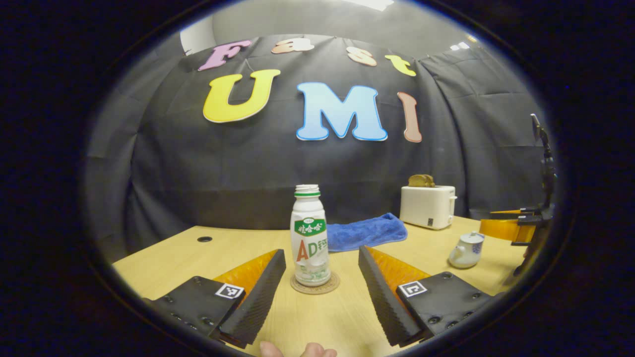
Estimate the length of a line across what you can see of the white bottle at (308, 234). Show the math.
Actual size ≈ 5.8 cm
Opposite edges: (290, 236), (327, 234)
Size in pixels = √((327 − 290)² + (236 − 234)²) = 37 px
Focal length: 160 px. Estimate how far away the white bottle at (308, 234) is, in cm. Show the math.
Distance from the camera = focal length × actual size / size in pixels = 160 × 5.8 / 37 = 25.1 cm
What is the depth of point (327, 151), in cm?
61.6
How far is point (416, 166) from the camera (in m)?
0.712
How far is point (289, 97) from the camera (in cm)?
57.8
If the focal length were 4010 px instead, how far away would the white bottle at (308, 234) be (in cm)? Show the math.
Distance from the camera = focal length × actual size / size in pixels = 4010 × 5.8 / 37 = 628.6 cm
